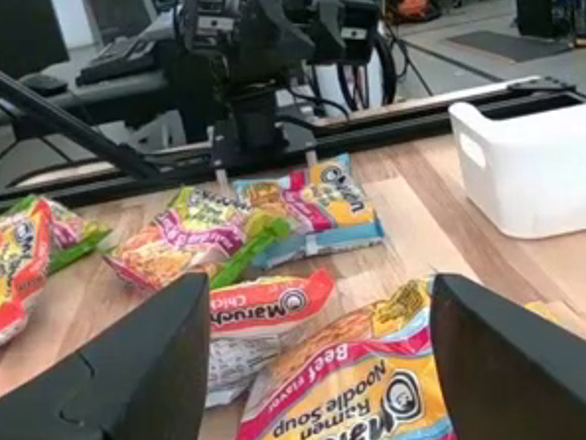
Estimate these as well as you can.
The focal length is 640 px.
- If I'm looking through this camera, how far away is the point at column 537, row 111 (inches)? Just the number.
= 30.5
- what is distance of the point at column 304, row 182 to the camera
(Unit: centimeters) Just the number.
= 55.8
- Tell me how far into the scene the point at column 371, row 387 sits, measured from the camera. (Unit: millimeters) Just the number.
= 266
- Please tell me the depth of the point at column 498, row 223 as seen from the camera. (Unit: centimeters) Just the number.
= 50.2
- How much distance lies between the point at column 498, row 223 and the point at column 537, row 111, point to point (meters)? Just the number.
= 0.333
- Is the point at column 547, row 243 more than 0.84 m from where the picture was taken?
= No.
